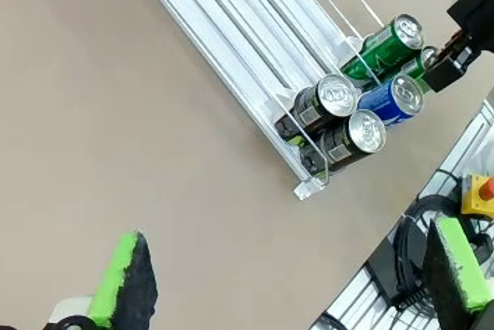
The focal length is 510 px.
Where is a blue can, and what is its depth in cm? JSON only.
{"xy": [395, 101], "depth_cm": 57.4}
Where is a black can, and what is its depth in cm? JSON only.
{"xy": [324, 104], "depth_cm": 54.6}
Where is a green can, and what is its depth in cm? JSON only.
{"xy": [398, 42], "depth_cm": 61.9}
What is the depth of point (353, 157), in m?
0.566
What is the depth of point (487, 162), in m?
0.986
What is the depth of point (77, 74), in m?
0.572
